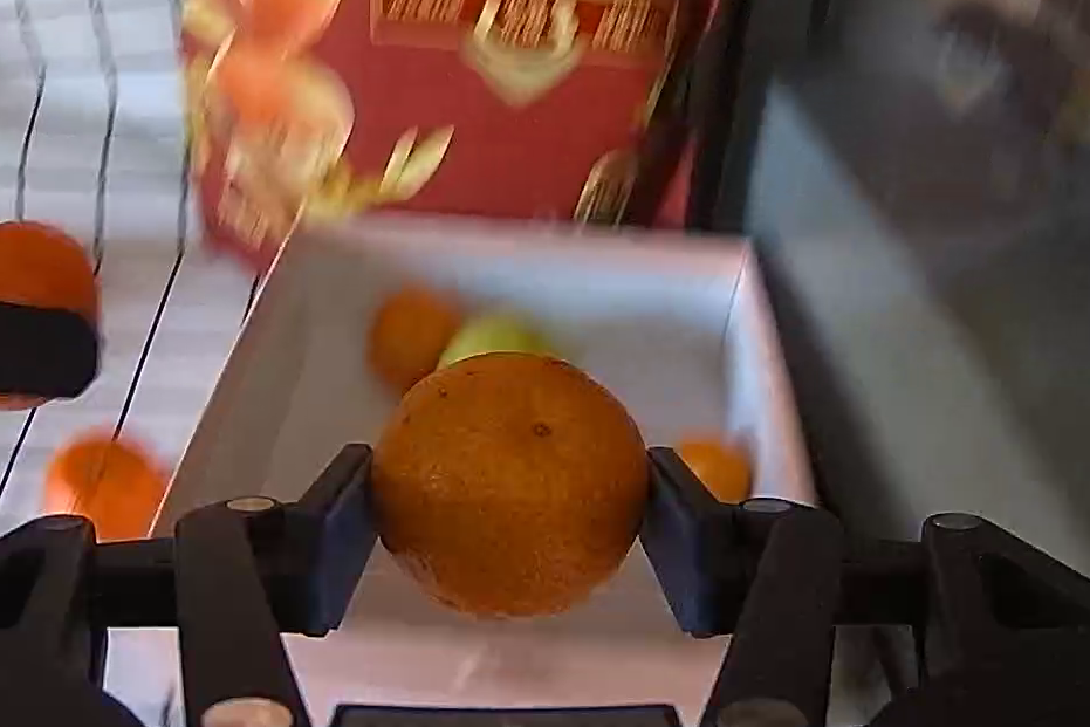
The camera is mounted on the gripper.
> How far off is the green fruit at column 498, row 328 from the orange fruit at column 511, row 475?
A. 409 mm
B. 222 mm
B
